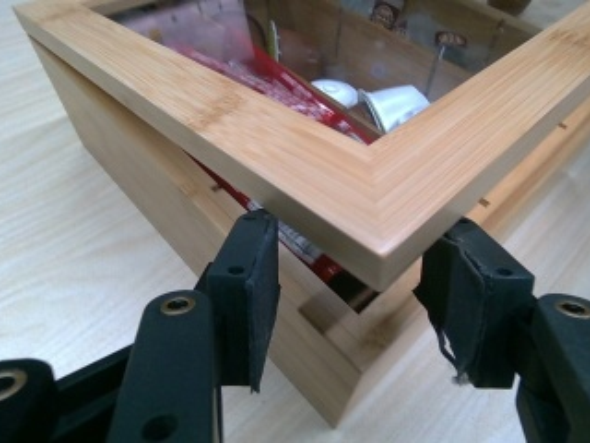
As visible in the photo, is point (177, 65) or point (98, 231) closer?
point (177, 65)

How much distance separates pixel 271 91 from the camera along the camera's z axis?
174 millimetres

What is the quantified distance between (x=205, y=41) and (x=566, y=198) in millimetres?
241

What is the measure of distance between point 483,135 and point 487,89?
1.03 inches

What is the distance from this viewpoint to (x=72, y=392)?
0.208 ft

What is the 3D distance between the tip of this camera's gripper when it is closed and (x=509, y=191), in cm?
7.5

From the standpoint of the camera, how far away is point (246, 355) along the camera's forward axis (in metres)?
0.08

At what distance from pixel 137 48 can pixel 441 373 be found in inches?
7.41

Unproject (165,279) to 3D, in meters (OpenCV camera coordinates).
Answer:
(-0.065, 0.029, 0.206)

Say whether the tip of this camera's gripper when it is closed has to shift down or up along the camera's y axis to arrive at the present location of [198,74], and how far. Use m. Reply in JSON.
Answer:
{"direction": "up", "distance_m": 0.056}

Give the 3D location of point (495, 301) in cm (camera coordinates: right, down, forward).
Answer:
(3.6, 1.5, 7.1)

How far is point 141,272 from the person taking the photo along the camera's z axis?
209 millimetres

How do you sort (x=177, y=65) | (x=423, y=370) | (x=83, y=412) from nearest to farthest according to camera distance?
(x=83, y=412)
(x=177, y=65)
(x=423, y=370)

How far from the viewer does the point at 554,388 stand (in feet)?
0.21

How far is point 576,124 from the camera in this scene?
0.17 meters

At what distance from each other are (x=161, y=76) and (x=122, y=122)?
0.04m

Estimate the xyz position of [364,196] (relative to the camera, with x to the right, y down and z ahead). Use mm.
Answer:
(15, -5, 83)

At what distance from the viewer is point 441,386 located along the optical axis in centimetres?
17.5

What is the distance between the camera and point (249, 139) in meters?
0.10

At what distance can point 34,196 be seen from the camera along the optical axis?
0.786 feet

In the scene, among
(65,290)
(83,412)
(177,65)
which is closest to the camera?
(83,412)

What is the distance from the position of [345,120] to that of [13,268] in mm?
181

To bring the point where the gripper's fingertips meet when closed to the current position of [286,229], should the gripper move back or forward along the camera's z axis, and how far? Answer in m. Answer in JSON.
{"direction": "forward", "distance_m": 0.023}

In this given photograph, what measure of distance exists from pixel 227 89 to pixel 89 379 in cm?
8.7

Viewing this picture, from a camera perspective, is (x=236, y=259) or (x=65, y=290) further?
(x=65, y=290)

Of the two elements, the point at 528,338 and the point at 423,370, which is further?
the point at 423,370

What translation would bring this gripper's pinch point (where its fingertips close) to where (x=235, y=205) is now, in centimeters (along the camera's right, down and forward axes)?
(-3.6, -1.3, 2.4)
